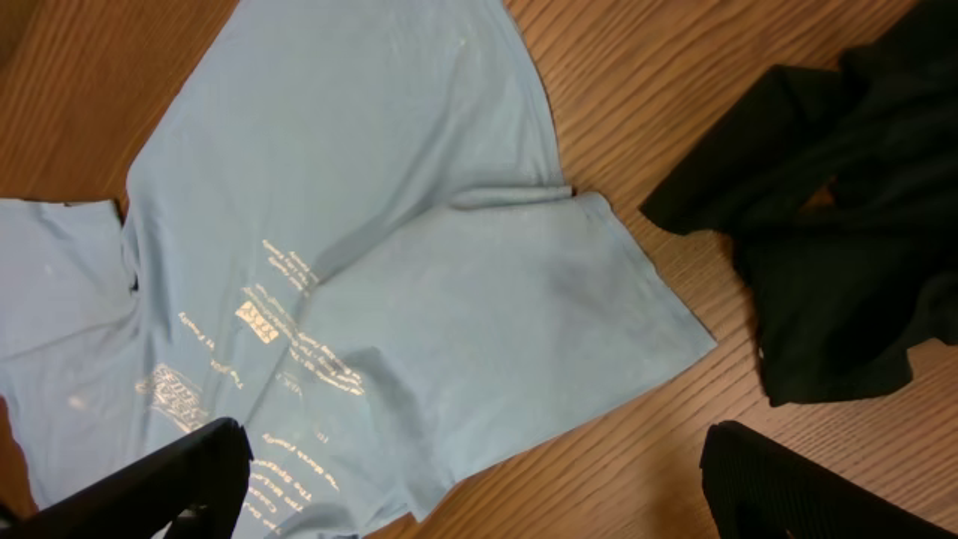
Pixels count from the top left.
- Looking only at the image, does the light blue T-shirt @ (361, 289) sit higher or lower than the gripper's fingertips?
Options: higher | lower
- higher
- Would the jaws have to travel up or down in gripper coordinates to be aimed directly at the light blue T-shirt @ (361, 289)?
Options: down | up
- down
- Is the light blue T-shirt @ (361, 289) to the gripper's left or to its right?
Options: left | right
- left
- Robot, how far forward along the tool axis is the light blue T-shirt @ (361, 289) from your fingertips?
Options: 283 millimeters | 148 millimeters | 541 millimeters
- 283 millimeters
